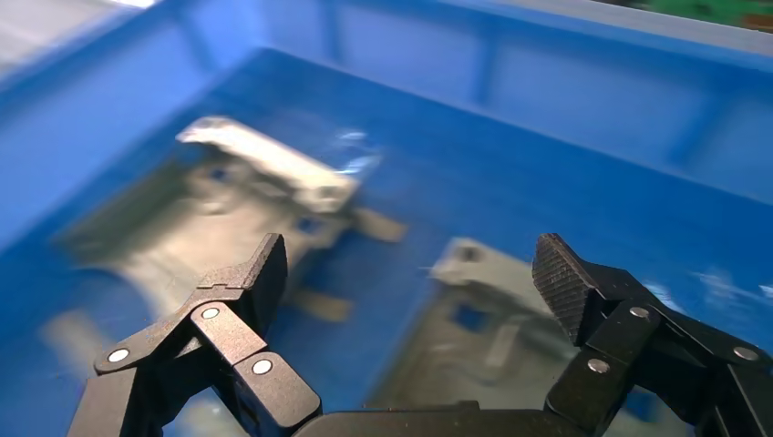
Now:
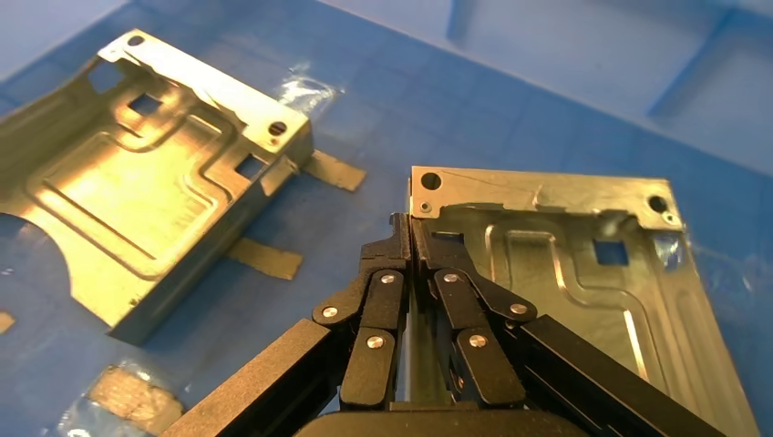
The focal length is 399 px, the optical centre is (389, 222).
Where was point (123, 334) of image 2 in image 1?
hidden
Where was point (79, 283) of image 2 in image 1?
hidden
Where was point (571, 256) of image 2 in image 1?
hidden
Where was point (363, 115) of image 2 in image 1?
[402, 174]
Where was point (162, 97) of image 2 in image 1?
[231, 170]
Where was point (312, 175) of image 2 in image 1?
[359, 229]
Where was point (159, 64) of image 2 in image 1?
[229, 142]
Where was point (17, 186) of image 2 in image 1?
[117, 248]
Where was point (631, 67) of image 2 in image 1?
[650, 118]
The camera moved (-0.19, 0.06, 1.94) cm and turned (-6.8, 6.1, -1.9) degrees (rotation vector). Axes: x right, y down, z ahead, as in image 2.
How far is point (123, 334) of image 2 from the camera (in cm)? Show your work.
Same point in image 1: hidden, so can't triangulate
Depth ≈ 14.3 cm
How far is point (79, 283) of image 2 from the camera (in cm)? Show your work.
Same point in image 1: hidden, so can't triangulate
Depth ≈ 15.6 cm
